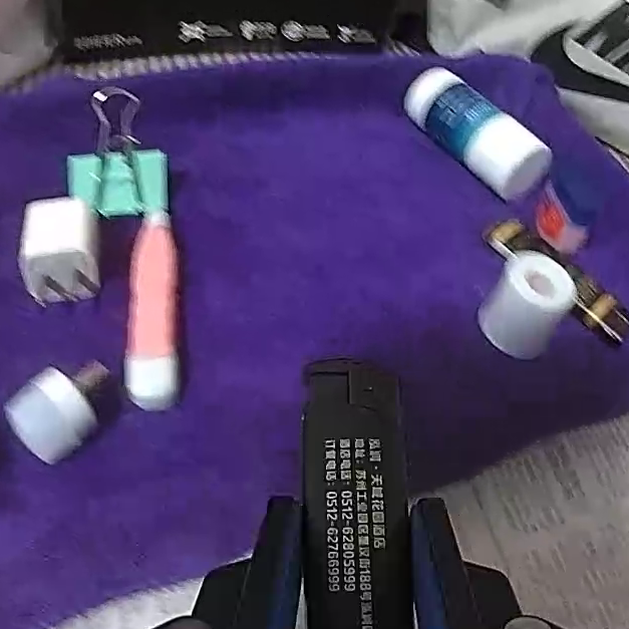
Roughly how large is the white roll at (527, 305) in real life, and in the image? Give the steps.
Physical size ≈ 4.2 cm
Edges: (500, 351), (554, 260)
Apparent size = √((554 - 500)² + (351 - 260)²) = 106 px
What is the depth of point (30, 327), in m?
0.204
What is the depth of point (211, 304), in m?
0.226
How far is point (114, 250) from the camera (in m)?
0.231
